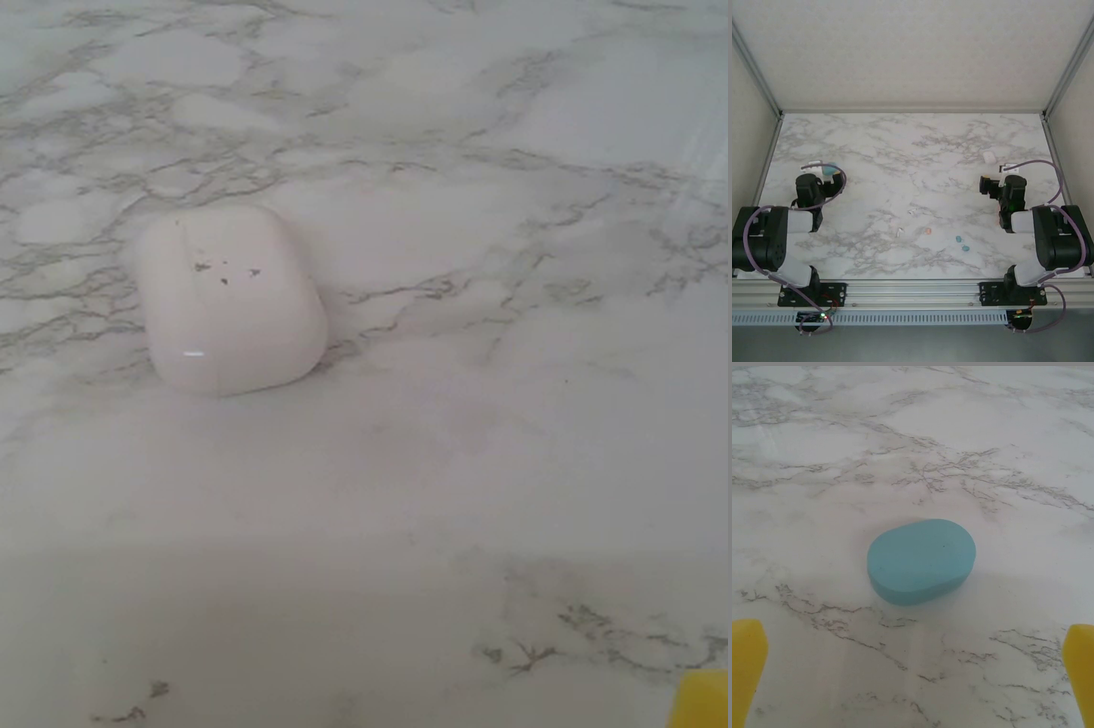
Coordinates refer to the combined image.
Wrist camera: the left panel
Prompt: Determine whether the shut white charging case at (226,299) is wider than 3cm.
Response: Yes

